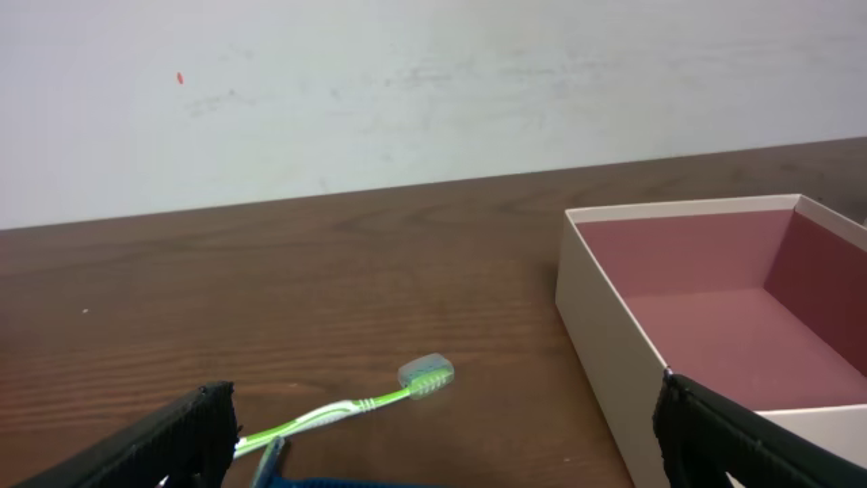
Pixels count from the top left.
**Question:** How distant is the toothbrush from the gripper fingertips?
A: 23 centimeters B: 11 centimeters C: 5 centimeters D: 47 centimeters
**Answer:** A

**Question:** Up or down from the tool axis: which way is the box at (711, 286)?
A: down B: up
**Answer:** A

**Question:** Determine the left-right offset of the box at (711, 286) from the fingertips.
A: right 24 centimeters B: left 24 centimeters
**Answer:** A

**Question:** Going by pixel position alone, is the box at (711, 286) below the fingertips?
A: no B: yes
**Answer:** A

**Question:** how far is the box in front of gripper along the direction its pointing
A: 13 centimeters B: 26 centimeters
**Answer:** B

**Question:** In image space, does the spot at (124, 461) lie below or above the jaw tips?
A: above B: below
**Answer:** B

